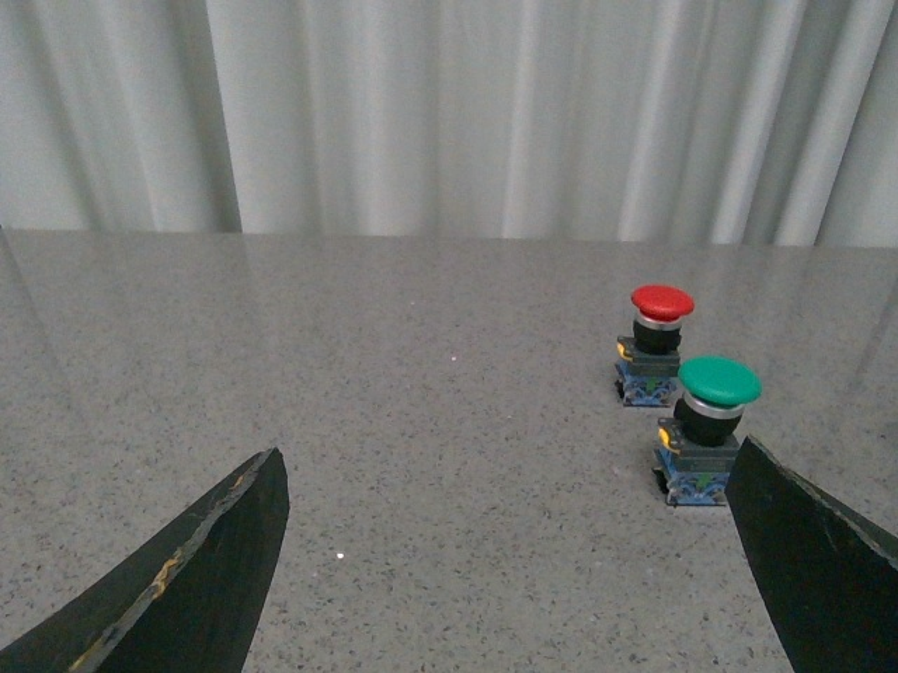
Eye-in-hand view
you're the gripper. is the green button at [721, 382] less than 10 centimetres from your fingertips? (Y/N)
N

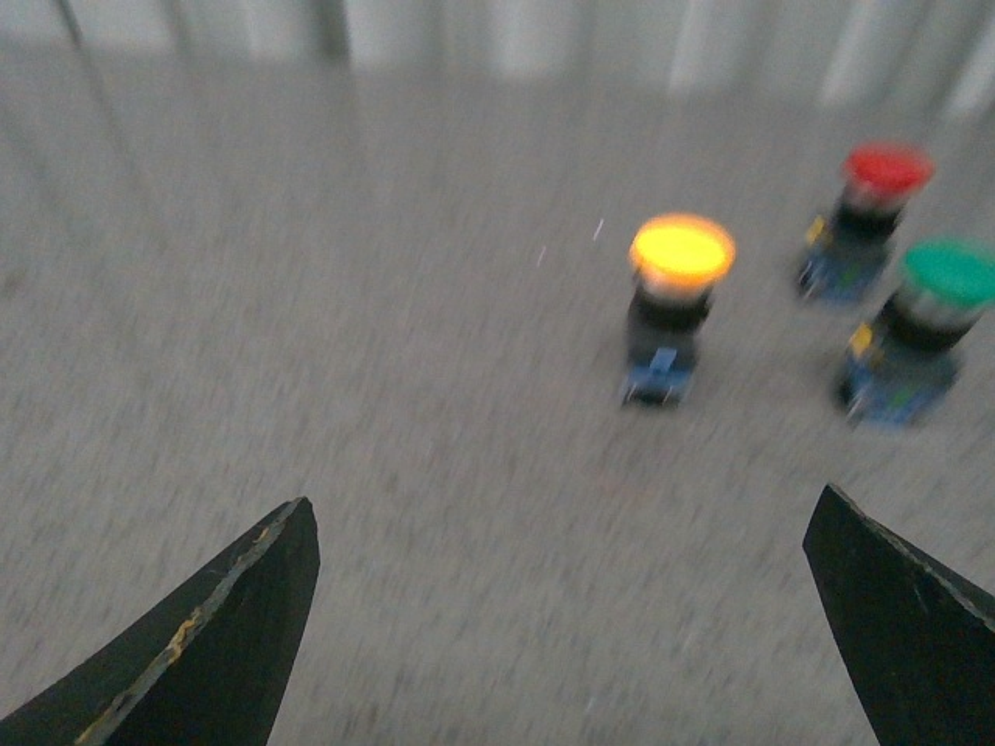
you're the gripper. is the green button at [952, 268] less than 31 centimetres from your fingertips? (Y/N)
Y

